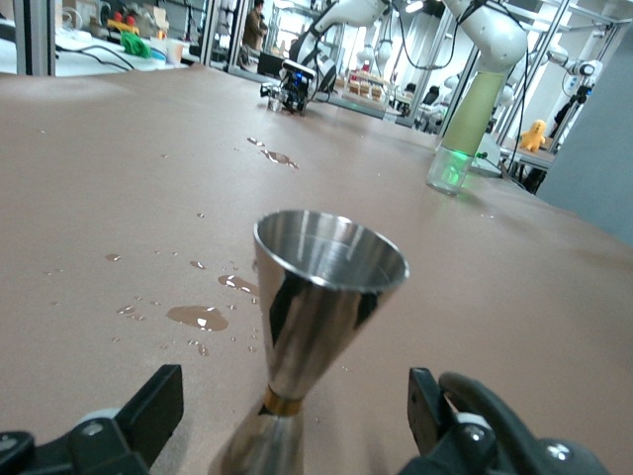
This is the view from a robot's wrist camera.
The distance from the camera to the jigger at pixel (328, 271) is 13.3 cm.
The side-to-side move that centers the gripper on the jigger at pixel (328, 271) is 1.4 cm to the right.
